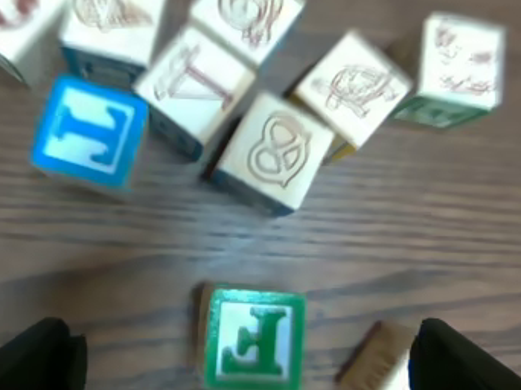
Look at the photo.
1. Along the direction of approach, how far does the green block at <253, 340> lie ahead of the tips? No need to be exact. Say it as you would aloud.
forty-one millimetres
